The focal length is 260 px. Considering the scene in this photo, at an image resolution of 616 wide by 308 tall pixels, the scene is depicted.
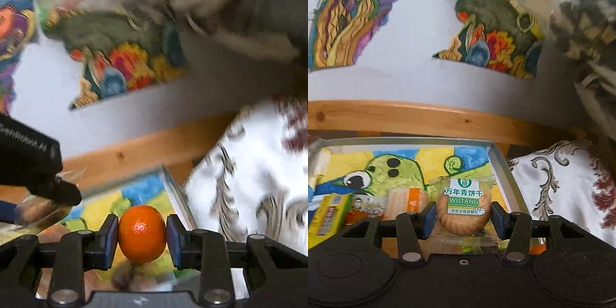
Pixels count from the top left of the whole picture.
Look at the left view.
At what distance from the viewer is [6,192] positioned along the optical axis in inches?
16.09

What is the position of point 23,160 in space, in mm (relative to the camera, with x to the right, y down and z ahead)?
(-69, 3, 126)

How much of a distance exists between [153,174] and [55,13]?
14.85 inches

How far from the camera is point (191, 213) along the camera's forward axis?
0.940 feet

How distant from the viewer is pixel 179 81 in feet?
1.558

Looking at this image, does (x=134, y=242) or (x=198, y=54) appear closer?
(x=134, y=242)

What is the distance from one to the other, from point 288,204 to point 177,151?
246mm

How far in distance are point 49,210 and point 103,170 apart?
0.232 metres

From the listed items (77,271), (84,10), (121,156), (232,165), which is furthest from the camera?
(84,10)

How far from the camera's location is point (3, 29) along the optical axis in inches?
17.72

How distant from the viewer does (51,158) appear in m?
0.138

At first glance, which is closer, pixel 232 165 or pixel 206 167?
pixel 232 165

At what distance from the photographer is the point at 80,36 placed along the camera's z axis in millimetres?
460

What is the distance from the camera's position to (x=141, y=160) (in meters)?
0.411

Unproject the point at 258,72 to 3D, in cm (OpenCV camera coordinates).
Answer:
(21.2, -16.4, 47.5)

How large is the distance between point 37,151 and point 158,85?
0.373 metres

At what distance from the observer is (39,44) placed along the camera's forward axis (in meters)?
0.458
